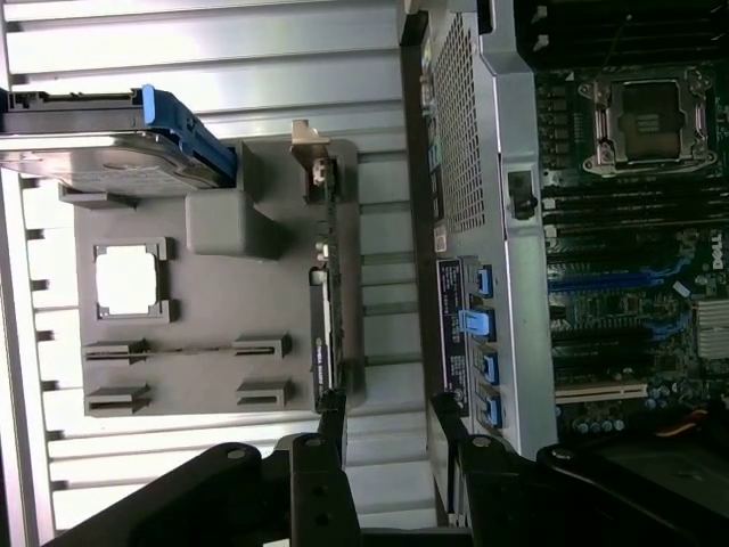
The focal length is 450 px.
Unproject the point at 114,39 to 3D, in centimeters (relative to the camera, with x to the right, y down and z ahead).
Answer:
(-19.5, -18.7, 34.6)

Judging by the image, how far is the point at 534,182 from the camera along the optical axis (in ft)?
0.603

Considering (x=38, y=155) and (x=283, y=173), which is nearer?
(x=38, y=155)

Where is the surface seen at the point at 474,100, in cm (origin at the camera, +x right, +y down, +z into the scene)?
(5.2, -8.4, 21.1)

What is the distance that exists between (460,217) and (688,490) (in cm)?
22.1

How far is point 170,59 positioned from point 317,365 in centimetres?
26.5

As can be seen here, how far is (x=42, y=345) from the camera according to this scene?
1.154 ft

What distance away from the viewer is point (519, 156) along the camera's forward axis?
182 mm

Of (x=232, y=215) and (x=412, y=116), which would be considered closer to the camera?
(x=232, y=215)

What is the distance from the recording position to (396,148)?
1.145ft

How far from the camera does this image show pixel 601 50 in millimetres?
327

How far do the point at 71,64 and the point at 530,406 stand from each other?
1.328 feet

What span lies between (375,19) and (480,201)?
21.4cm

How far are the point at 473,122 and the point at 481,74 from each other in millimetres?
23

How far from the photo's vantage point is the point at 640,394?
1.064ft

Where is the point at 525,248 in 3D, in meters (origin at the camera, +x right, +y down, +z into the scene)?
(0.067, -0.012, 0.184)

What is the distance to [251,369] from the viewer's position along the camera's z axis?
0.345 metres

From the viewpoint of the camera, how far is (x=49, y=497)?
1.176ft

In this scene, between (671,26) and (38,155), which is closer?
(38,155)

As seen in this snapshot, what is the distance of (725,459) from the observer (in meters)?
0.290

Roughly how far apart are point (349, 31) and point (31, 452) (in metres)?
0.419
